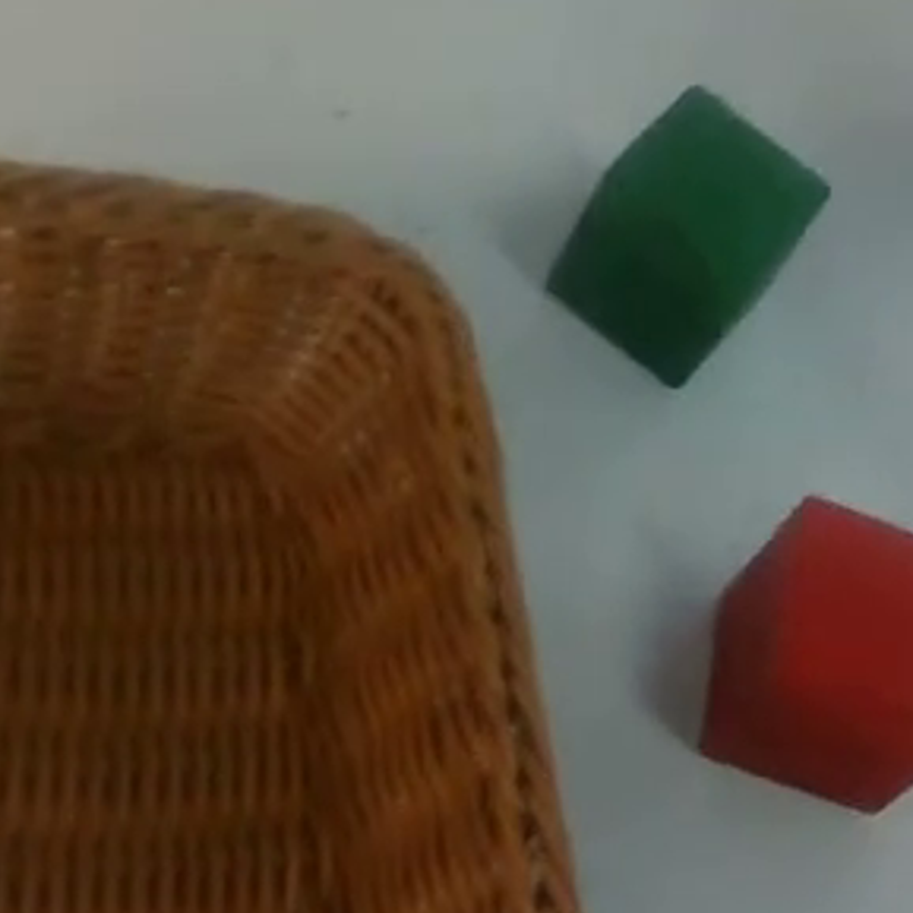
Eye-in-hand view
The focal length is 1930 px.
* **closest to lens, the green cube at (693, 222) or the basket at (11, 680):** The basket.
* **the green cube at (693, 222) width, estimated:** 6.7cm.
